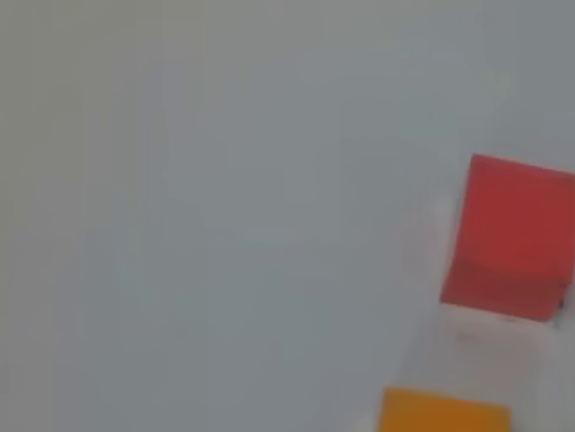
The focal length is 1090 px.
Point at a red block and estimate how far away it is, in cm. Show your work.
Position in the image: (516, 245)
Edge pixels: (501, 314), (532, 166)
Span in the image = sqrt((532 - 501)^2 + (314 - 166)^2) = 151 px
Physical span: about 5.3 cm
Depth = focal length * physical span / span in the image = 1090 * 5.3 / 151 = 38.3 cm
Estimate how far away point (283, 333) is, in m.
0.378
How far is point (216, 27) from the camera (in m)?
0.425
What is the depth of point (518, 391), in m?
0.380
